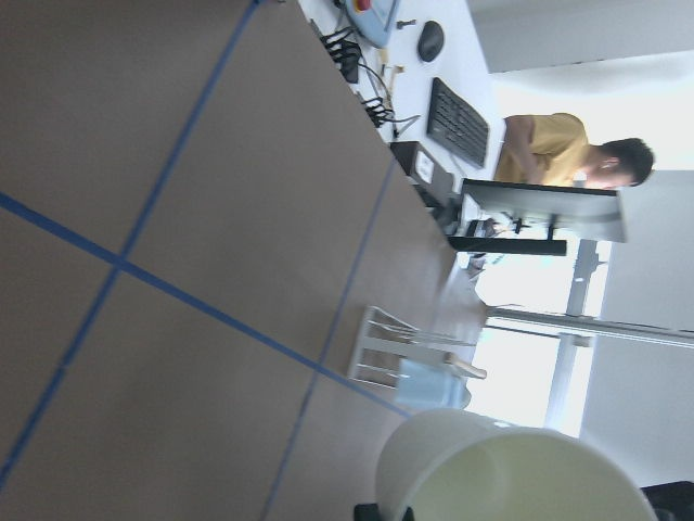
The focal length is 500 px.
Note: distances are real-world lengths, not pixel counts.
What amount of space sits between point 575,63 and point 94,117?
2.237m

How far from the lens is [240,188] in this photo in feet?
1.981

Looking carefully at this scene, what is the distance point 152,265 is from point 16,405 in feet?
0.552

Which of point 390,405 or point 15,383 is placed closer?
point 15,383

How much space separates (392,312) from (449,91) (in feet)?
2.178

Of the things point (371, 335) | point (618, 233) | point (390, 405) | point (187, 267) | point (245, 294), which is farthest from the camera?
point (618, 233)

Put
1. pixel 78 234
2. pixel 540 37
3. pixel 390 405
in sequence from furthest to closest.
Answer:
pixel 540 37
pixel 390 405
pixel 78 234

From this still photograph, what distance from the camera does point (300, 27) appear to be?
670 mm

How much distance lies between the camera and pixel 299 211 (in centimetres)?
70.5

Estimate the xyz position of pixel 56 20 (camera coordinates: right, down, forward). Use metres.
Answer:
(-0.238, -0.199, 0.411)

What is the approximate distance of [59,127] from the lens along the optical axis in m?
0.421

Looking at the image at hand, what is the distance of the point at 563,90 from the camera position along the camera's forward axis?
2354 mm

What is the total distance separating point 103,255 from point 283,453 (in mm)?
407

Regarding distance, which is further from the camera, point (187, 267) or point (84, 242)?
point (187, 267)

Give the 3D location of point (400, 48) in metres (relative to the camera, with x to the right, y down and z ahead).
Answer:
(0.116, -0.471, 1.106)

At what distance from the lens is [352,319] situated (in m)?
0.859

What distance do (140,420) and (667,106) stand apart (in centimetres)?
254.0

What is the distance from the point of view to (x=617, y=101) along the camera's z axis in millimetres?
2309

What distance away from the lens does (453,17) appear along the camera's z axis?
1331mm

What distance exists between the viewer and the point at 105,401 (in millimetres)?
480

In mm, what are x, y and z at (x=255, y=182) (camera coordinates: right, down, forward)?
(-114, -100, 625)

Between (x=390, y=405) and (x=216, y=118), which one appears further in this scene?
(x=390, y=405)

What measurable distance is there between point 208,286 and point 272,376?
17.9 centimetres
